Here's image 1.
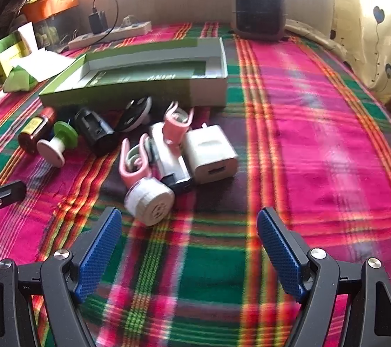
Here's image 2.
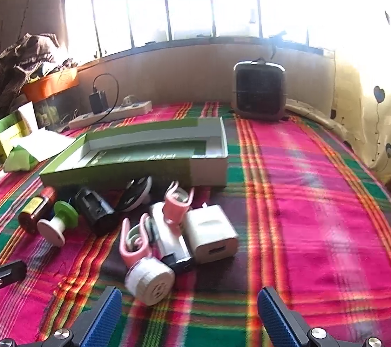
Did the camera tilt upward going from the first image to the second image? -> yes
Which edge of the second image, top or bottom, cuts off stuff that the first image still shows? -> bottom
